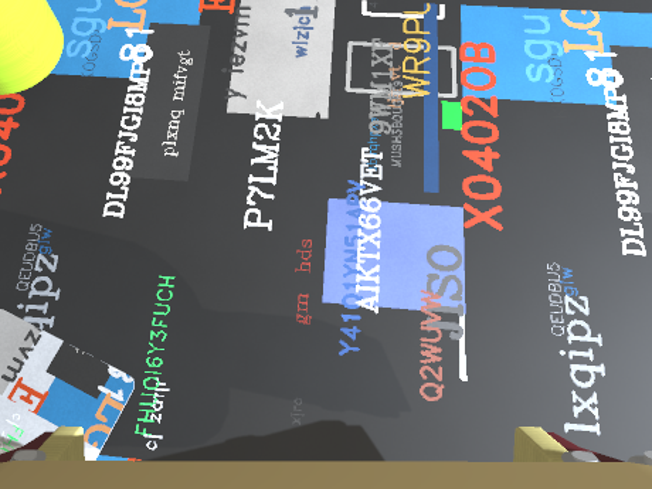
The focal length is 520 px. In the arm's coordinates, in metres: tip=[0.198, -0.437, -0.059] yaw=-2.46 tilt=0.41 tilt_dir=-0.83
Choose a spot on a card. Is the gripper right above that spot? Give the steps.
Card: at (14, 397)
Where the gripper would land: (295, 449)
Offset right in the image ≈ -0.085 m
Offset up in the image ≈ 0.015 m
Image right, in the arm's axes = (cos(yaw), sin(yaw)) = (cos(-2.46), sin(-2.46)) = (-0.777, -0.630)
Image up, in the arm's axes = (-sin(yaw), cos(yaw)) = (0.630, -0.777)
Move = offset right × image right + offset up × image up = -0.085 × (-0.777, -0.630) + 0.015 × (0.630, -0.777) = (0.075, 0.042) m
Target = tip + move = (0.198, -0.437) + (0.075, 0.042) = (0.273, -0.395) m
Distance to move = √(0.075² + 0.042²) = 0.086 m
Lined up (within 0.02 m)? 0.086 ≥ 0.02, so no
